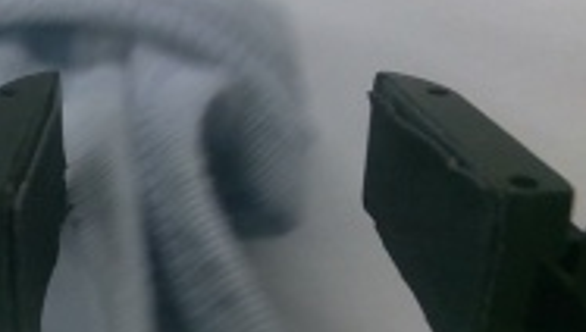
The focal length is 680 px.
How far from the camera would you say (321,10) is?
20.7cm

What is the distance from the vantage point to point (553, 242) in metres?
0.08

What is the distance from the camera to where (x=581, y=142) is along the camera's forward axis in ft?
0.60

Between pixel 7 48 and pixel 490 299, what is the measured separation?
0.12 meters

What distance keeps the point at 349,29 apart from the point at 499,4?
43 millimetres

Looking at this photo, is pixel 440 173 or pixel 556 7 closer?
pixel 440 173

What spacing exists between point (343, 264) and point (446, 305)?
0.08 meters

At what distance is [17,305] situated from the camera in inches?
2.90

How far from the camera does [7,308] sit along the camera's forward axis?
73 mm

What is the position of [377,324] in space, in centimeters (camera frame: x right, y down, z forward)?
(1.8, 3.4, 16.3)

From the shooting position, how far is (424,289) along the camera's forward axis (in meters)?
0.09

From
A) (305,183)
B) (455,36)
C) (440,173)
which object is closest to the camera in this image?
(440,173)

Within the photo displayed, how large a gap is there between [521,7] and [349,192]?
0.08 meters

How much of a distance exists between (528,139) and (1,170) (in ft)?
0.47

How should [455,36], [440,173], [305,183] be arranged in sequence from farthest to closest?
[455,36] > [305,183] > [440,173]

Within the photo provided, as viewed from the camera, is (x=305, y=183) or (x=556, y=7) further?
(x=556, y=7)

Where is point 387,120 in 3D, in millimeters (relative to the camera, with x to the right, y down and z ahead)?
(12, -6, 96)

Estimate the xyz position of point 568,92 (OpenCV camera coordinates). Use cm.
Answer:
(6.9, -2.0, 19.0)

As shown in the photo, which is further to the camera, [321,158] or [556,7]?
[556,7]

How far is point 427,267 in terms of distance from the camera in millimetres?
90

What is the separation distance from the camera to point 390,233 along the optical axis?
100 millimetres

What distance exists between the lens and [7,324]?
0.07 metres
